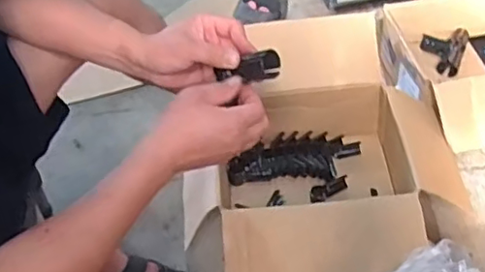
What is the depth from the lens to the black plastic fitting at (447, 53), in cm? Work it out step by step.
Edge pixels: (420, 43), (468, 43)
True size parallel to the image plane ≈ 9.6 cm
Apparent size = 468 - 420 = 48 px
Focal length ≈ 600 px
Distance = focal length * true size / apparent size = 600 * 9.6 / 48 = 120.0 cm
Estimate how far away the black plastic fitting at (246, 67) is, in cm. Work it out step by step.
Edge pixels: (215, 75), (281, 62)
True size parallel to the image plane ≈ 7.8 cm
Apparent size = sqrt((281 - 215)^2 + (75 - 62)^2) = 67 px
Distance = focal length * true size / apparent size = 600 * 7.8 / 67 = 69.9 cm
